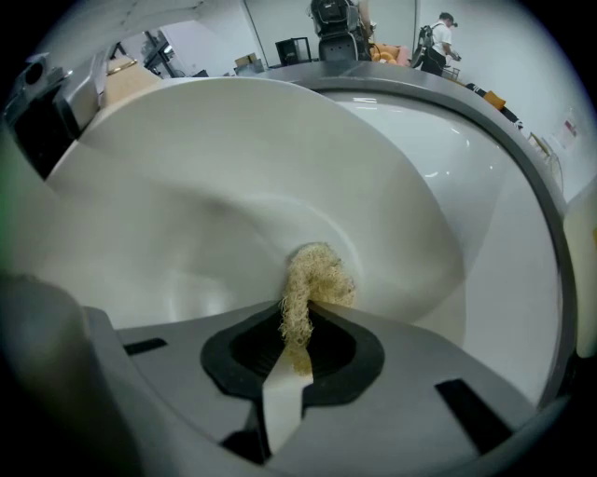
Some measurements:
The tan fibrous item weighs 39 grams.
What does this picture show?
A wide-angle view from a gripper shows a rough, tan, fibrous item against a large white curved surface, with a room behind it.
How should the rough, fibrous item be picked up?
Grip it firmly around its middle, since its fibres look rough and could shift in a loose hold.
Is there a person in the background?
Yes, a person is standing in the background.
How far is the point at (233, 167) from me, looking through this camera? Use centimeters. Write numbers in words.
Eleven centimetres
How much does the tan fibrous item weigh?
It weighs 39 grams.
